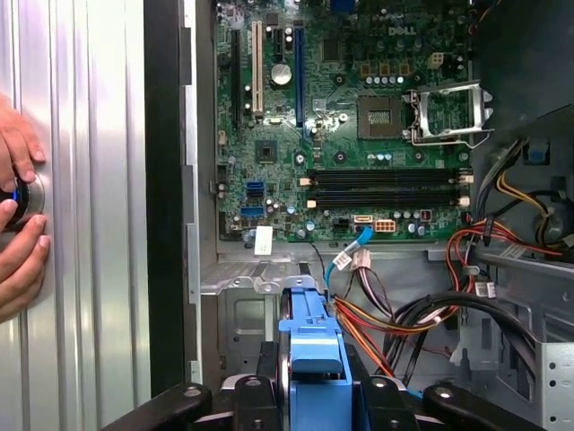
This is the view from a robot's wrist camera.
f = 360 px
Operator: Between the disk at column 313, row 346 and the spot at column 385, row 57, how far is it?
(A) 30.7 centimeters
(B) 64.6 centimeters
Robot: A
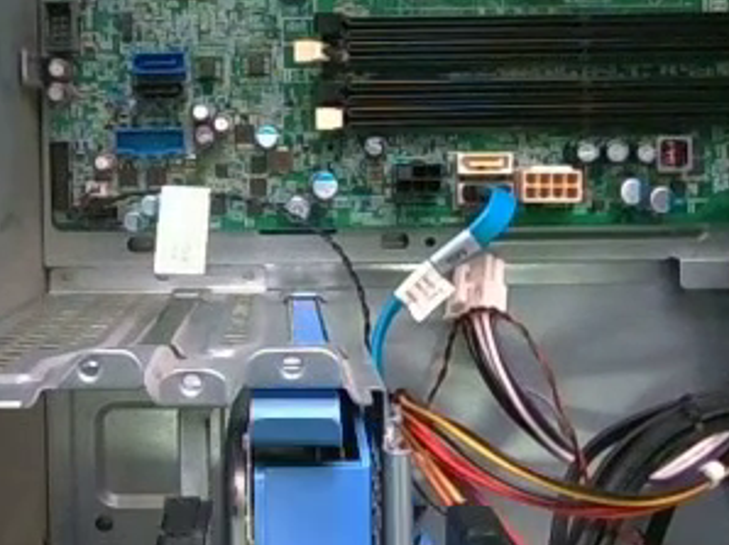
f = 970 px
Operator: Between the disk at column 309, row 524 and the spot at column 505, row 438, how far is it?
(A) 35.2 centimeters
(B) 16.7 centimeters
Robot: B
